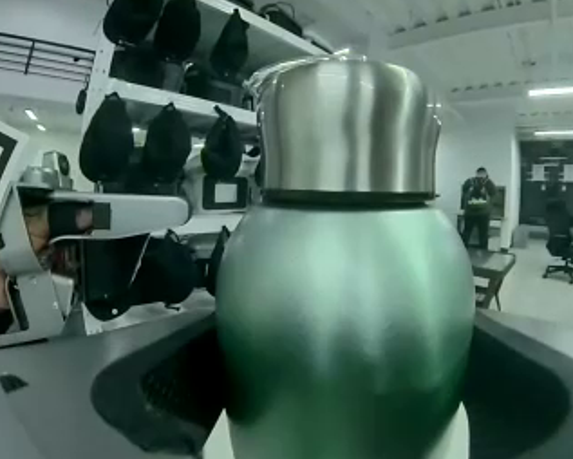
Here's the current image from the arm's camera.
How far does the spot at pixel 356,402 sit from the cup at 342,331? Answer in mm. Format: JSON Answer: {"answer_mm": 19}
